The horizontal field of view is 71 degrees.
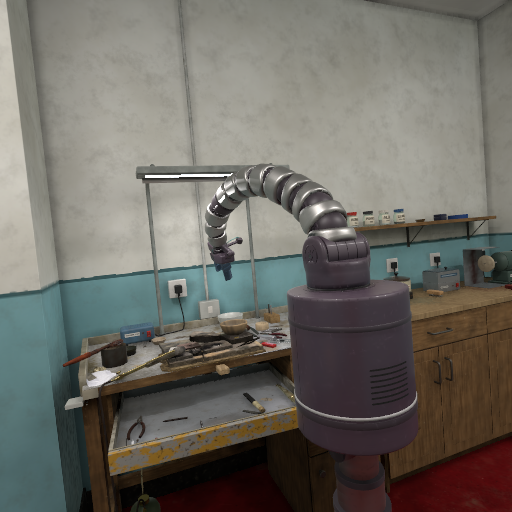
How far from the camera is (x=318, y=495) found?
138.3 cm

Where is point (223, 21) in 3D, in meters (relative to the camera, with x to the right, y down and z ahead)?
(-0.165, -1.191, 1.810)

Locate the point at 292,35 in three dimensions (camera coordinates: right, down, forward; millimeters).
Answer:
(199, -1204, 1946)

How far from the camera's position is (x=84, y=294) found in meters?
1.608

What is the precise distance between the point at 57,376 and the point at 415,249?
80.91 inches

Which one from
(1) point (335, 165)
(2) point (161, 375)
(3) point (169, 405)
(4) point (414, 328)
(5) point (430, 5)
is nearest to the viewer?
(2) point (161, 375)

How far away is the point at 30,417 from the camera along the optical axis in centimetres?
121.9

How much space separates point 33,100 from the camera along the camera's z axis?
143.8 cm

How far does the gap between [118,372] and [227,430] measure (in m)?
0.386

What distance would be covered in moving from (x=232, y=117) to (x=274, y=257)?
761 millimetres

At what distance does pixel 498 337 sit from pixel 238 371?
1366mm

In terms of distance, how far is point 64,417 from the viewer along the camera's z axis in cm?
138.7

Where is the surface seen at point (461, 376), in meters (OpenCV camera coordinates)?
(1.005, 0.590, 1.744)

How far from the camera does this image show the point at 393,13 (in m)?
2.181

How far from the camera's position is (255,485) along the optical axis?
1.753m

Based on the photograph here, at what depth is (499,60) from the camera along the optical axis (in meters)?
2.315

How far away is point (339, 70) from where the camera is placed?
2.054m

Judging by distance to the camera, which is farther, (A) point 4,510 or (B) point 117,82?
(B) point 117,82

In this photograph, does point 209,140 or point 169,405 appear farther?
point 209,140

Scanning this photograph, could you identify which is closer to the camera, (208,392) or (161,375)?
(161,375)

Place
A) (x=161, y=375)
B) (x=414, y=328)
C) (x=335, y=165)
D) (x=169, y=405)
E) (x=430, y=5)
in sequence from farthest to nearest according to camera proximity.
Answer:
(x=430, y=5), (x=335, y=165), (x=414, y=328), (x=169, y=405), (x=161, y=375)

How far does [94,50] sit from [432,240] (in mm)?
2171

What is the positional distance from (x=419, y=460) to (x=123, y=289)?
159.7 cm
